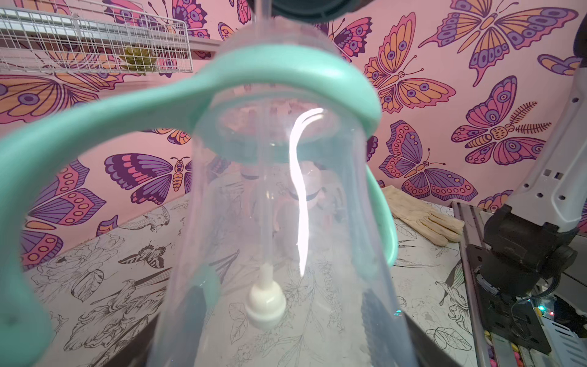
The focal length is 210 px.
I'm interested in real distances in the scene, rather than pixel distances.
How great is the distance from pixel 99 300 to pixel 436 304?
569mm

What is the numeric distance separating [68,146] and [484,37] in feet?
2.429

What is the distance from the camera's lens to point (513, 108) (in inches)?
19.40

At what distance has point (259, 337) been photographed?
140 mm

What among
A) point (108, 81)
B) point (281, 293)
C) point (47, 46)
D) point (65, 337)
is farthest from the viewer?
point (108, 81)

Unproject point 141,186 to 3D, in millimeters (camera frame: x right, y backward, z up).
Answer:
(-393, -570, -16)

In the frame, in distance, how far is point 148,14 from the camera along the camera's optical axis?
49.6 cm

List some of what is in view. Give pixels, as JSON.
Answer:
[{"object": "clear bottle", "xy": [286, 206]}]

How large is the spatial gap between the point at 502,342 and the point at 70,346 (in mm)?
618

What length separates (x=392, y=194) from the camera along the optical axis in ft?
2.122

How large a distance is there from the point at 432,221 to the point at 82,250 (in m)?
0.819

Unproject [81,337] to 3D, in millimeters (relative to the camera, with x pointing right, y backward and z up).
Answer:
(-292, -296, -213)

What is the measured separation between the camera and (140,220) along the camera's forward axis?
535 mm

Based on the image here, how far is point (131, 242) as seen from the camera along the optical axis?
46.2 centimetres

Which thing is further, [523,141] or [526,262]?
[523,141]

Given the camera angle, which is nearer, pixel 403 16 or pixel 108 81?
pixel 108 81

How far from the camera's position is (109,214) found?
1.702 ft

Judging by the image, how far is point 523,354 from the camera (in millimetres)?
289
